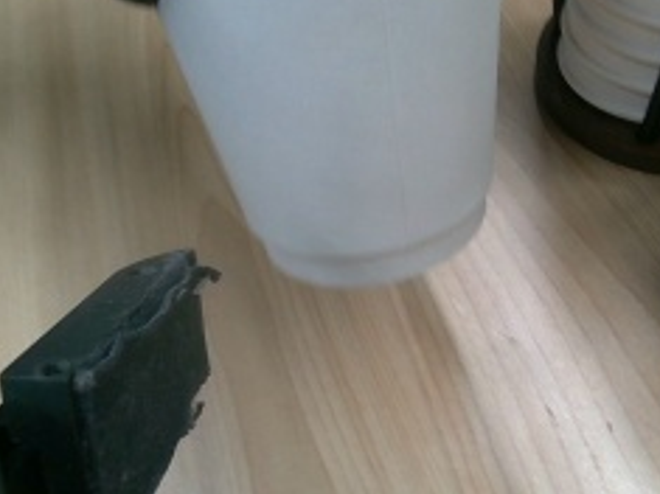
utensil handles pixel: no utensil handles in this image
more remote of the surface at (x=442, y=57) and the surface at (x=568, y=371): the surface at (x=568, y=371)
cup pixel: (x=360, y=82)
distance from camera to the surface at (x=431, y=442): 182mm
